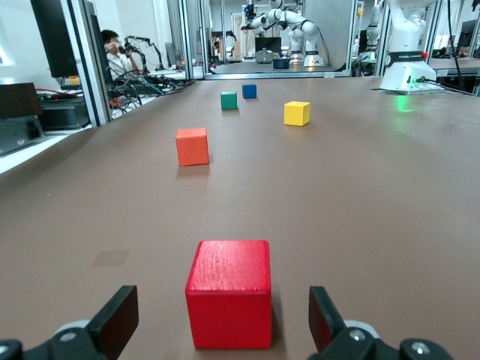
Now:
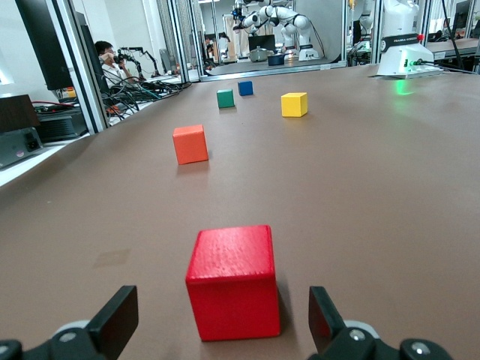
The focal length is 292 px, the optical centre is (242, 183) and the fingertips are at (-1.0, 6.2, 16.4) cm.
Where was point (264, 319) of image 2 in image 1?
[257, 332]
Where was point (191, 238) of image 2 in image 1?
[190, 244]
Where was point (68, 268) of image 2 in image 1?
[68, 265]
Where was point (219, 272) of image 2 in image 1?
[217, 285]
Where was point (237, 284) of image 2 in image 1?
[234, 298]
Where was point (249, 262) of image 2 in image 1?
[246, 277]
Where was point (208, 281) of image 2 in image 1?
[207, 293]
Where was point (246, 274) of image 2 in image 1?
[243, 289]
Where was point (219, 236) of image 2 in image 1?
[219, 248]
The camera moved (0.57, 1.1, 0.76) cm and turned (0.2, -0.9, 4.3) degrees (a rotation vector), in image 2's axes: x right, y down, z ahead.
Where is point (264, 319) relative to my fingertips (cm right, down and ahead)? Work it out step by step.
In image 1: (257, 332)
Lens distortion: small
Corrected for the turn = (257, 332) rotated by (-0.2, 0.9, -4.3) degrees = (273, 332)
Disparity in y = 332 − 319 = 13 px
Pixels from centre = 332 − 183 = 149 px
Depth = (focal length × move down − pixels from centre × move ahead) ÷ disparity = (292 × 1.1 − 149 × 0.76) ÷ 13 = (321.2 − 113.24) ÷ 13 = 207.96 ÷ 13 = 16.0 cm
Right of the camera = (x − centre x) × depth ÷ focal length = (264 − 242) × 16.0 ÷ 292 = 1.2 cm
Down from the camera = (y − centre y) × depth ÷ focal length = (319 − 183) × 16.0 ÷ 292 = 7.5 cm
From the fingertips = (right, down, depth) − fingertips = (1.2, 7.5, 16.0) − (-1.0, 6.2, 16.4) = (2.2, 1.3, -0.4) cm
If I closed now, would that point be between the fingertips? maybe
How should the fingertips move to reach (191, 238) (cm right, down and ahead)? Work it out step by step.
In image 1: (190, 244)
Lens distortion: small
Corrected for the turn = (190, 244) rotated by (-0.2, 0.9, -4.3) degrees = (199, 248)
Disparity in y = 248 − 238 = 10 px
Pixels from centre = 248 − 183 = 65 px
Depth = (focal length × move down − pixels from centre × move ahead) ÷ disparity = (292 × 1.1 − 65 × 0.76) ÷ 10 = (321.2 − 49.4) ÷ 10 = 271.8 ÷ 10 = 27.2 cm
Right of the camera = (x − centre x) × depth ÷ focal length = (191 − 242) × 27.2 ÷ 292 = -4.8 cm
Down from the camera = (y − centre y) × depth ÷ focal length = (238 − 183) × 27.2 ÷ 292 = 5.1 cm
From the fingertips = (right, down, depth) − fingertips = (-4.8, 5.1, 27.2) − (-1.0, 6.2, 16.4) = (-3.8, -1.1, 10.8) cm
If I closed now, would that point be between the fingertips? no
